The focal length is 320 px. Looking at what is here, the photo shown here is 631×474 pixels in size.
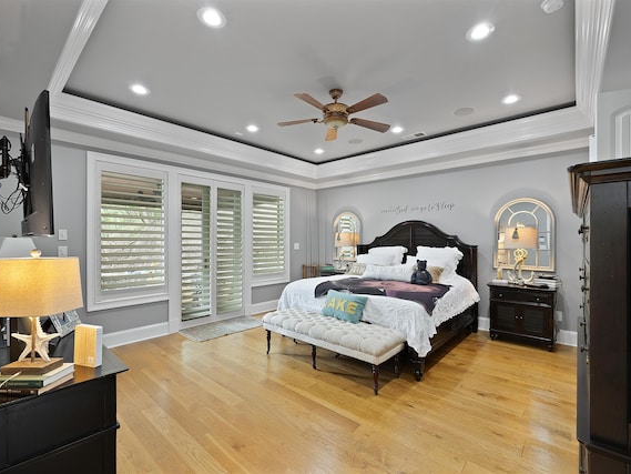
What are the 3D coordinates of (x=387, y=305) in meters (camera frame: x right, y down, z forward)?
(0.73, 0.70, 3.19)

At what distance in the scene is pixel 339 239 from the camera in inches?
240

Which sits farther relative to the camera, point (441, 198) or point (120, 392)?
point (441, 198)

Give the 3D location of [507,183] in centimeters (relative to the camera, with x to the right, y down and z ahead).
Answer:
(268, -74, 437)

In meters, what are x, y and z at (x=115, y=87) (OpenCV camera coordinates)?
(-1.95, -1.46, 3.13)

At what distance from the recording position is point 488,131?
4.09m

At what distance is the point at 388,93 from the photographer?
10.7 feet

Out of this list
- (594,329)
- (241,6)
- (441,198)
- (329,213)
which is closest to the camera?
(594,329)

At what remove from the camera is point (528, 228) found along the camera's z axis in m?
3.91

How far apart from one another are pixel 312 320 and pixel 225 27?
106 inches

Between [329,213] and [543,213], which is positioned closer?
[543,213]

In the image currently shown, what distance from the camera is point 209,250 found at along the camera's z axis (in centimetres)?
494

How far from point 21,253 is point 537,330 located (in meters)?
5.50

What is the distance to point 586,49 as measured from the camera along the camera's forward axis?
2228mm

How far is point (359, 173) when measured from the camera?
18.9 ft

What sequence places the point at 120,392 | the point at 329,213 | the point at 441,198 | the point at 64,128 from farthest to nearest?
the point at 329,213
the point at 441,198
the point at 64,128
the point at 120,392

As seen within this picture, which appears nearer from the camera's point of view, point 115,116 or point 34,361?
point 34,361

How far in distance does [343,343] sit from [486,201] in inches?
123

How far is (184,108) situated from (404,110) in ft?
8.34

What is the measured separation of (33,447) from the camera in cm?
132

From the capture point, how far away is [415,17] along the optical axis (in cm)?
213

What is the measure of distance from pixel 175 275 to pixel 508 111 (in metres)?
4.79

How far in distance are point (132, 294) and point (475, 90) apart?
4646 mm
